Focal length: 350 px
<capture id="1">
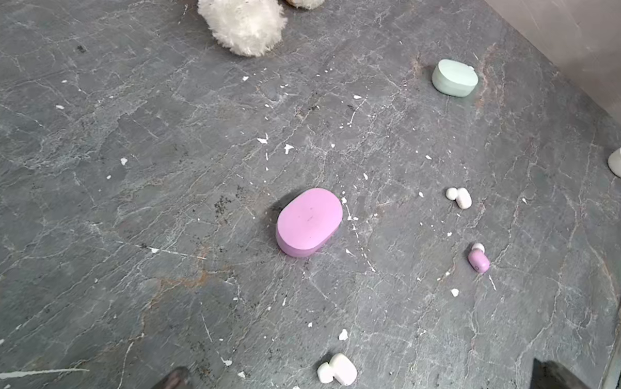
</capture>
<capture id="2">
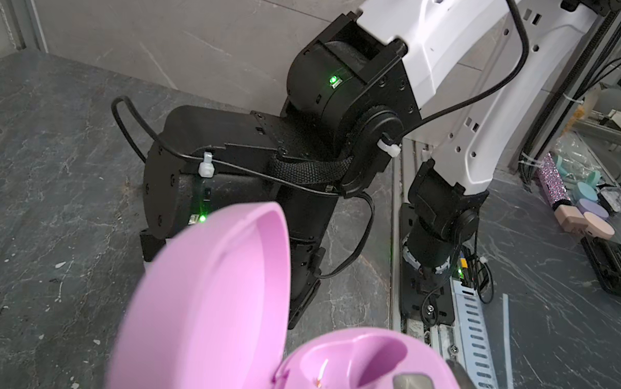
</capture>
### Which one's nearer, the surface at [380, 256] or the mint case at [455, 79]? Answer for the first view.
surface at [380, 256]

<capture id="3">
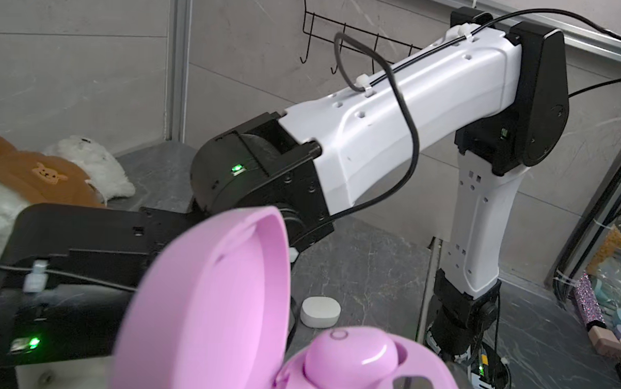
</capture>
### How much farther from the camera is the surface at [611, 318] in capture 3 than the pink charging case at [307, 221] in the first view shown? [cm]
35.6

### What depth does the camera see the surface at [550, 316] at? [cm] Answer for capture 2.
44.5

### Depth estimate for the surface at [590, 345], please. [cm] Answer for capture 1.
30.1

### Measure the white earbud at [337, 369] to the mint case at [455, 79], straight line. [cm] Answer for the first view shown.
34.6

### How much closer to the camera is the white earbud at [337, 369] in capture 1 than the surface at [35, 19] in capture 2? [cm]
50.4

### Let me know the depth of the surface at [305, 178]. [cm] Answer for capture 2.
22.3

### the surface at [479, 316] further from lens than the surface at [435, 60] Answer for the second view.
Yep.

